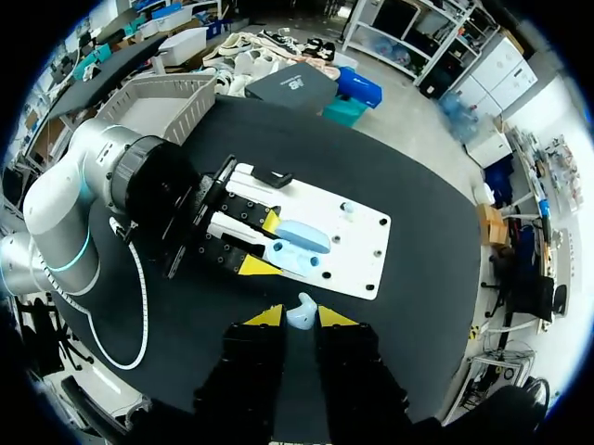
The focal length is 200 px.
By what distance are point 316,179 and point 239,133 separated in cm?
18.2

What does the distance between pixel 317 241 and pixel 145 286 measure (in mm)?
305

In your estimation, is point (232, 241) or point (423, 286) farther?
point (423, 286)

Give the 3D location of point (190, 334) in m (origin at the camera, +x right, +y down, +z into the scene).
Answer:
(-0.179, 0.165, 0.250)

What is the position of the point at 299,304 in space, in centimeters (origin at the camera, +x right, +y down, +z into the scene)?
(-0.3, 11.2, 29.1)

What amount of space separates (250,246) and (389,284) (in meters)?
0.250

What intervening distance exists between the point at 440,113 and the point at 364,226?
2.880m

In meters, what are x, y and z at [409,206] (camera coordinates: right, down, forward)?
(0.232, -0.057, 0.371)

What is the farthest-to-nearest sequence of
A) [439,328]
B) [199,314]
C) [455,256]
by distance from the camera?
[455,256] → [439,328] → [199,314]

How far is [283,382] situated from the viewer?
258 millimetres

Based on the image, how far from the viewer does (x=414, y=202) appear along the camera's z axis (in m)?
0.376

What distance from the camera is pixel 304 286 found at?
0.979 feet

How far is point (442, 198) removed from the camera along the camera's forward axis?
40.0 centimetres

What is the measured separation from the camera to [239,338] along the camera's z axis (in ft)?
0.206

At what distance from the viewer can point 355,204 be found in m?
0.337

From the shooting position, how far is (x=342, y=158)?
1.205ft

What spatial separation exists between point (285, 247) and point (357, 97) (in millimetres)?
1291

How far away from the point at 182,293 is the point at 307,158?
0.328 meters

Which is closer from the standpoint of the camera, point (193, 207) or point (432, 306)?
point (193, 207)

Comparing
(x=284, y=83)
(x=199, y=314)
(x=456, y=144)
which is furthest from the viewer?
(x=456, y=144)

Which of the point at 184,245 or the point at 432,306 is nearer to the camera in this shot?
the point at 184,245

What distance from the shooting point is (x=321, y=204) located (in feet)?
1.067

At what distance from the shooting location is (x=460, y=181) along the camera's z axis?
153.2 cm
